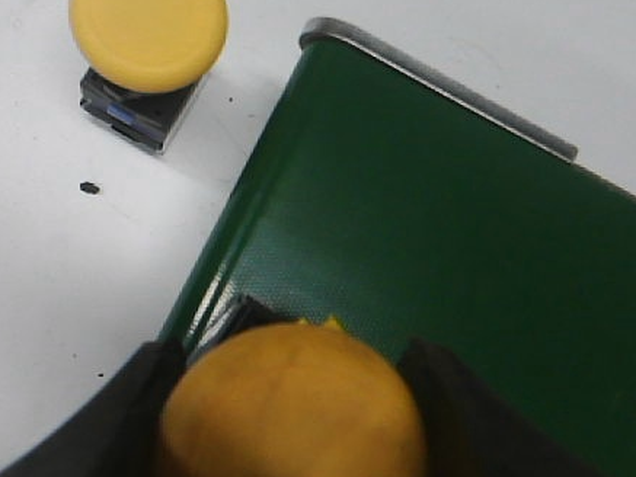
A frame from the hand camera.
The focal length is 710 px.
Of pixel (307,245) and pixel (12,435), the one with the larger depth is pixel (12,435).
Of pixel (574,370) and pixel (352,467), the one with the larger depth is pixel (574,370).
Of pixel (99,288) and pixel (473,279), the one with the larger depth is pixel (99,288).
In camera coordinates, pixel (568,272) has a depth of 198 millimeters.
